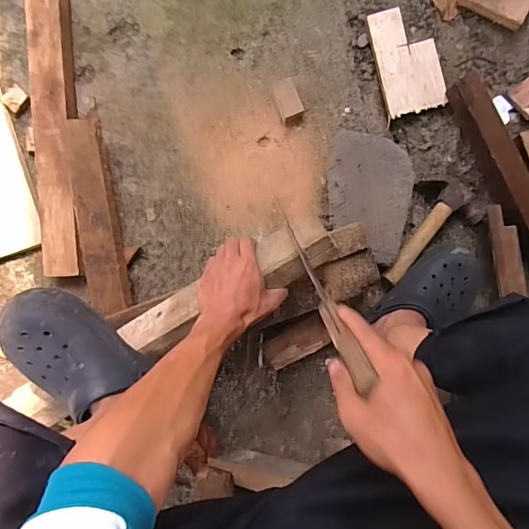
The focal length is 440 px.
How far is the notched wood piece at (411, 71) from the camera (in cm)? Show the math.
Endpoints: (394, 7), (419, 114)
True size ≈ 18.6 cm
Size in pixels = √((419 - 394)² + (114 - 7)²) = 110 px
Depth = focal length · true size / size in pixels = 440 · 18.6 / 110 = 74.4 cm
